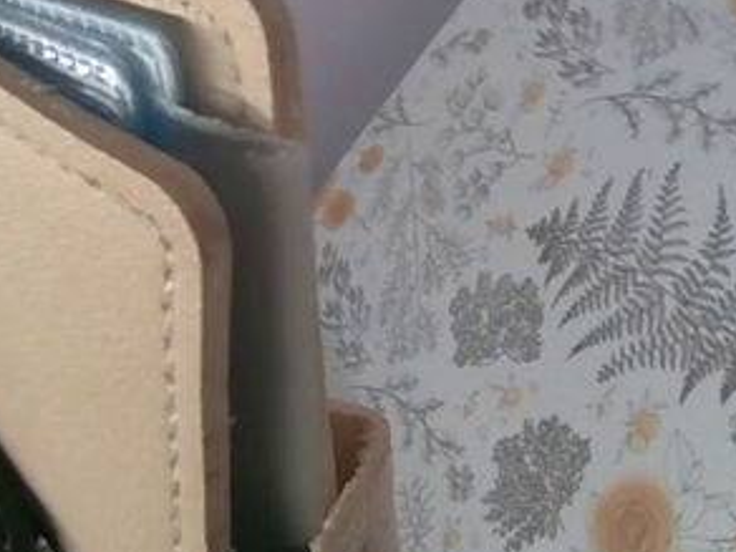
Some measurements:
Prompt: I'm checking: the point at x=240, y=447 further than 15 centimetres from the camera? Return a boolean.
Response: false

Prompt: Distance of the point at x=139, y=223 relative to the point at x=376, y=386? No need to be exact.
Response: Around 53 centimetres, point to point.

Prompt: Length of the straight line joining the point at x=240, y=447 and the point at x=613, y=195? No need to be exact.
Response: Straight line: 45 centimetres.

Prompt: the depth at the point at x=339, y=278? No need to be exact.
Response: Somewhere near 67 centimetres.

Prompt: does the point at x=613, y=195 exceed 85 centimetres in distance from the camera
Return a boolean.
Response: false

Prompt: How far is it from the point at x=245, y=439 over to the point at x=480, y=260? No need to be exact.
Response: About 49 centimetres, straight-line.

